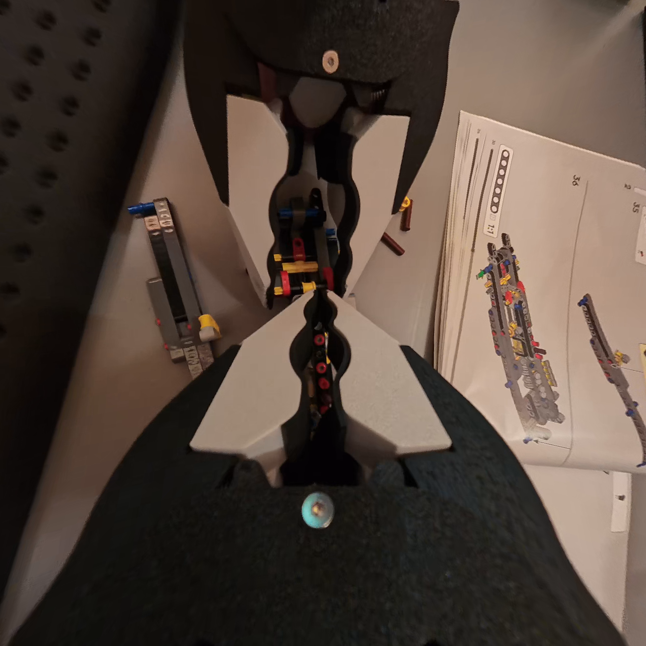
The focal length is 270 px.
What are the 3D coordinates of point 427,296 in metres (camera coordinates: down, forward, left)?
(-0.020, 0.209, -0.081)

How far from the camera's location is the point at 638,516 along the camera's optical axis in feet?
0.760

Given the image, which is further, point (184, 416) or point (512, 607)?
point (184, 416)

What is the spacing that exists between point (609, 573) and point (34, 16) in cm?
54.6

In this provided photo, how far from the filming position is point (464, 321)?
0.668ft

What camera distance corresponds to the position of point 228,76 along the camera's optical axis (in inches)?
3.80

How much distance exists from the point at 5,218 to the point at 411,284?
0.246 meters

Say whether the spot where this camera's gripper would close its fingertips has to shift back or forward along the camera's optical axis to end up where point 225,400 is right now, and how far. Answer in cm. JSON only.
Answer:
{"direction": "back", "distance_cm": 7.6}

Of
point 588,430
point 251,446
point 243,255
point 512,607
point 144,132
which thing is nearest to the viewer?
point 512,607

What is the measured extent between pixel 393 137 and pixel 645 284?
11.19 inches

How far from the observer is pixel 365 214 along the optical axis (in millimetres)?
134

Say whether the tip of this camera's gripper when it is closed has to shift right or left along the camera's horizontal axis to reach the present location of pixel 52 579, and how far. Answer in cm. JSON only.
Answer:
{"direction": "left", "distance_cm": 15.6}

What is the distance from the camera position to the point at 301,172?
196 mm

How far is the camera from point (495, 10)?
0.230m

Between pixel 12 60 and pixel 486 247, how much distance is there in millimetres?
317

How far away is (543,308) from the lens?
0.219 m

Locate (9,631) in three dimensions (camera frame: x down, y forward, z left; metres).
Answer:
(0.174, 0.153, 0.177)

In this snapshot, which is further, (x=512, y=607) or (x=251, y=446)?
(x=251, y=446)

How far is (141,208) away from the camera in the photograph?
17.0 cm

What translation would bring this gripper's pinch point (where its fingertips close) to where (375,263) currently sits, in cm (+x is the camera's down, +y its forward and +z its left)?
(-3.0, 5.1, -4.0)

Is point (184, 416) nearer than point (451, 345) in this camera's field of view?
Yes

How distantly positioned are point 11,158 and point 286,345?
18.8cm

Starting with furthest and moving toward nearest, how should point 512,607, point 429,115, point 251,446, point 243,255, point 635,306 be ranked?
1. point 635,306
2. point 243,255
3. point 429,115
4. point 251,446
5. point 512,607

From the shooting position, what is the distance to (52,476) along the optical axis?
16.0 centimetres

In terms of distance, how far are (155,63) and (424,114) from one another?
0.585 ft

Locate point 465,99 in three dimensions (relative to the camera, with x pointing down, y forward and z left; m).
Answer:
(-0.183, 0.222, -0.117)

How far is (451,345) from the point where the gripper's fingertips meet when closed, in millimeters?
110
